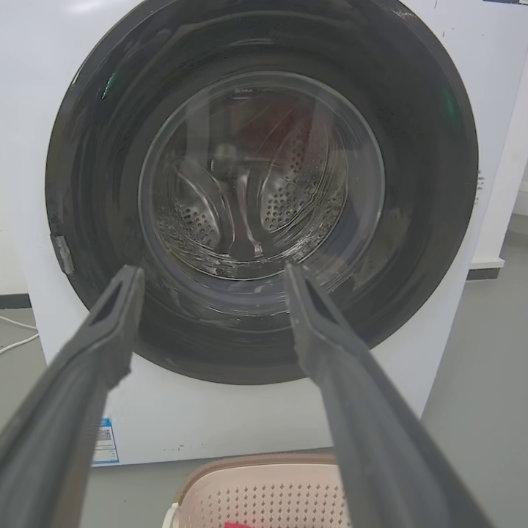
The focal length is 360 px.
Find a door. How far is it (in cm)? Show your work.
Pixel: (414, 183)
Opposite edges: (45, 192), (474, 192)
Size in pixels = 474 - 45 = 429 px
Physical size ≈ 48.7 cm
Depth = focal length * physical size / size in pixels = 360 * 48.7 / 429 = 40.9 cm
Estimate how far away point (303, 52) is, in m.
0.362
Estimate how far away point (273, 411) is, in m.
0.588
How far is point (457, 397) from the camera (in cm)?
78.1
